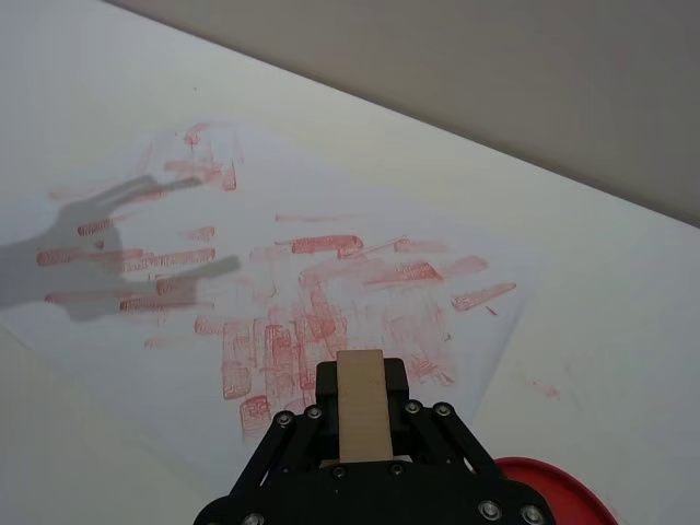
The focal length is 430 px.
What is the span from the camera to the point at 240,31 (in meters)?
0.42

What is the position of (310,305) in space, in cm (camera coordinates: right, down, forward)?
(-2.2, 2.2, 22.1)

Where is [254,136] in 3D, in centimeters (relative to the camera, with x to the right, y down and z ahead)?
(-7.5, -9.7, 32.8)

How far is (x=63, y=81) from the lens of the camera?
37.6cm

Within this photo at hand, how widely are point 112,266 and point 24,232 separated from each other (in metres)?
0.07

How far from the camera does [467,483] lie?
103 mm

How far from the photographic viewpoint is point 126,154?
30.5 centimetres

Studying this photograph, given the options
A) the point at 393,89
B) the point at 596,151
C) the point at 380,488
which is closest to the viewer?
the point at 380,488

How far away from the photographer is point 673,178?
0.28m

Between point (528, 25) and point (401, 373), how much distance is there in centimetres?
25.2

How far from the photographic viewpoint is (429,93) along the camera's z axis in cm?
34.4

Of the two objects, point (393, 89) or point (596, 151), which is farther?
point (393, 89)

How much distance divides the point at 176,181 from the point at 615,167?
30.1cm

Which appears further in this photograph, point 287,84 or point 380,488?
point 287,84

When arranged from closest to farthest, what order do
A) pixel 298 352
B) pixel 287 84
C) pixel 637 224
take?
pixel 298 352 < pixel 637 224 < pixel 287 84

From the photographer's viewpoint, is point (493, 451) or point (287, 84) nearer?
point (493, 451)

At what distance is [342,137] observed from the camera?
333 mm

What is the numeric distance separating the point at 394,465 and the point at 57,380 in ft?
0.53

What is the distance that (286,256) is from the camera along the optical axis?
0.800 feet

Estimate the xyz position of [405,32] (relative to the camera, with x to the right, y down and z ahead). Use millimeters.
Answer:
(41, -177, 328)

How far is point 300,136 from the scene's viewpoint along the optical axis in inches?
13.03

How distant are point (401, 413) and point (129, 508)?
0.11 metres

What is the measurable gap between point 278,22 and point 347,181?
7.94 inches
